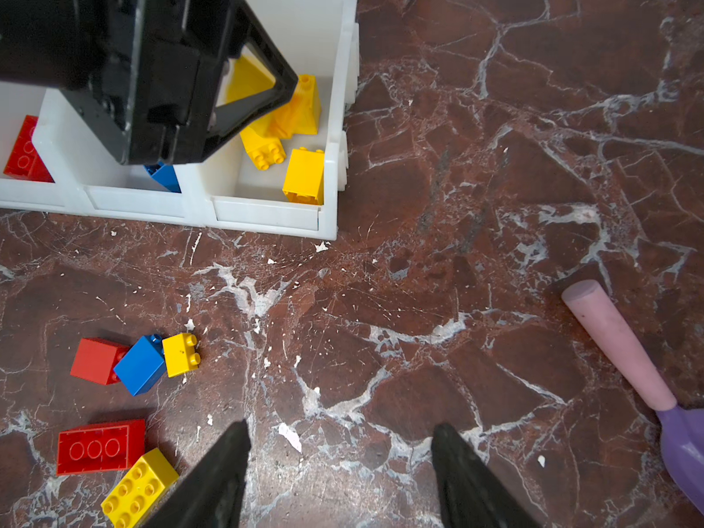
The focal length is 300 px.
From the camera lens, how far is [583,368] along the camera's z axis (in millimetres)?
254

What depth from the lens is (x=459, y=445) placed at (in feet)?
0.265

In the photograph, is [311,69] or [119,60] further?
[311,69]

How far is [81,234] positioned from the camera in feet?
0.978

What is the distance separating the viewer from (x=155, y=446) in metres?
0.255

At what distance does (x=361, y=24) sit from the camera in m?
0.328

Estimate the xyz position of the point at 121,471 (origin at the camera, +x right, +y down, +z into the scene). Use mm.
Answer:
(-205, 172, 252)

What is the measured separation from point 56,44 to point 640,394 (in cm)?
38.3

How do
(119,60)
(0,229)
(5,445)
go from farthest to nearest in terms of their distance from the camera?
(0,229) → (5,445) → (119,60)

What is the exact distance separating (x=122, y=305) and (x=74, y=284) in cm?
6.0

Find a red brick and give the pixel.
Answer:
[27, 151]

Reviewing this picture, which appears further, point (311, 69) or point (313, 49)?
point (311, 69)

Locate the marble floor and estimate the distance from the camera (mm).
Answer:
(473, 229), 280 mm

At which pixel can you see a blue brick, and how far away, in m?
(163,176), 0.264 m

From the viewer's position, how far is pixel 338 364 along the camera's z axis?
0.861ft

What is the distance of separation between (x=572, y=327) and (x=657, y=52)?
267mm

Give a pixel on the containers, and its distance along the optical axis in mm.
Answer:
(265, 214), 250 mm

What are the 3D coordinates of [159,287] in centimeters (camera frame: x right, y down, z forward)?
(-19.0, 2.2, 28.3)

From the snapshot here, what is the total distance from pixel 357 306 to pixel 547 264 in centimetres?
17.0

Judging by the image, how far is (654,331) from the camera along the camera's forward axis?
0.257m

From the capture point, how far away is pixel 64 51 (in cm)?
9.5
